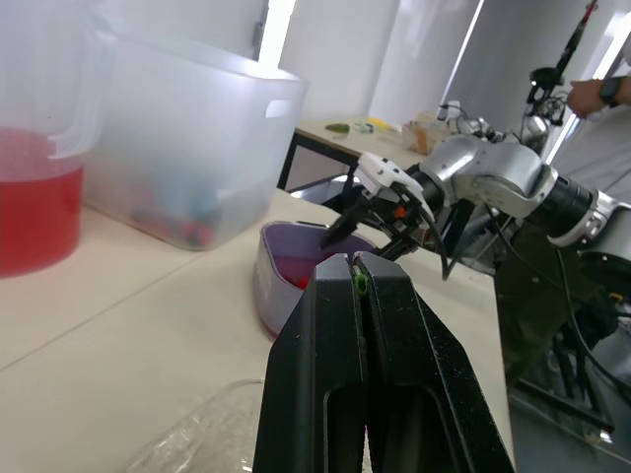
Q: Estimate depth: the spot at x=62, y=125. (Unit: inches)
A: Somewhere near 13.2 inches.
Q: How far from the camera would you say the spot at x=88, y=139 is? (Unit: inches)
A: Estimated at 13.8 inches.
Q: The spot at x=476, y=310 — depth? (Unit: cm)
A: Roughly 56.9 centimetres from the viewpoint.
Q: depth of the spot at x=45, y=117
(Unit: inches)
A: It's 12.8 inches away.
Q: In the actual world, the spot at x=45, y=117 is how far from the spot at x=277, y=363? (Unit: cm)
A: The distance is about 36.5 centimetres.
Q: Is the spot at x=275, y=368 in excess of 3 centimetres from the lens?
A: Yes.
